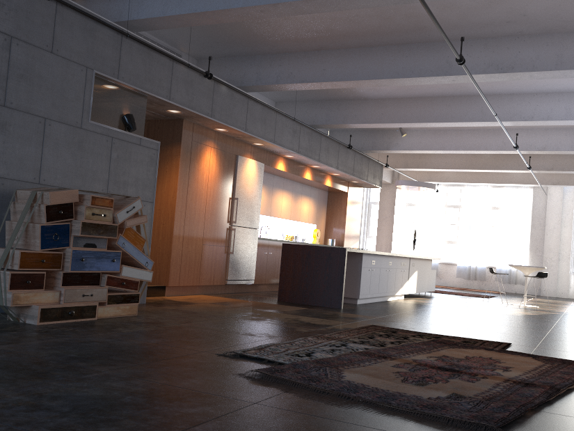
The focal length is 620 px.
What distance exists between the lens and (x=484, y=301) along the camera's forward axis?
14.7 meters

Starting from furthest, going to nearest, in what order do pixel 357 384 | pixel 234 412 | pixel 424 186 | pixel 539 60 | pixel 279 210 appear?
pixel 424 186, pixel 279 210, pixel 539 60, pixel 357 384, pixel 234 412

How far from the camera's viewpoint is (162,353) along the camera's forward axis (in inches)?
183

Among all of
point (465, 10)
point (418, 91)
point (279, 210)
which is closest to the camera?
point (465, 10)

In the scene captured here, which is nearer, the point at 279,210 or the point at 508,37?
the point at 508,37

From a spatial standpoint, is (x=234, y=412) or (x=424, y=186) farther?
(x=424, y=186)

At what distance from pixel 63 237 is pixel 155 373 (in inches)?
99.7

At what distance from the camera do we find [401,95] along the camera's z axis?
11745 millimetres

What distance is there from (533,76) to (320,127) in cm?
536

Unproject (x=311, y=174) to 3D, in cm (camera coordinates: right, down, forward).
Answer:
(54, -91, 1369)

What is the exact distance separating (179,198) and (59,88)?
3.08m

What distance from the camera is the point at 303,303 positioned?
9.96 m

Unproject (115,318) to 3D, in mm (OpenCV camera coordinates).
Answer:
(-1778, 1072, 6414)

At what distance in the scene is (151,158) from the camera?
8087 millimetres

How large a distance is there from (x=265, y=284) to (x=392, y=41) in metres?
5.41

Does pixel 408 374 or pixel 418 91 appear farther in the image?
pixel 418 91

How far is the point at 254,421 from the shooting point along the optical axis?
9.93 feet

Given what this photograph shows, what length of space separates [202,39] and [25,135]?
13.0 ft

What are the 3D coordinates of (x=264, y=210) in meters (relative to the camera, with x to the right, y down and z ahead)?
(-0.48, -0.10, 12.97)

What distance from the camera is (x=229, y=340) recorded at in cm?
557

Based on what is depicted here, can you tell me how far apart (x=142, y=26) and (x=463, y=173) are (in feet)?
46.8

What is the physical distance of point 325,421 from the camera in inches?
123

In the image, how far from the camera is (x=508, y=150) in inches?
542
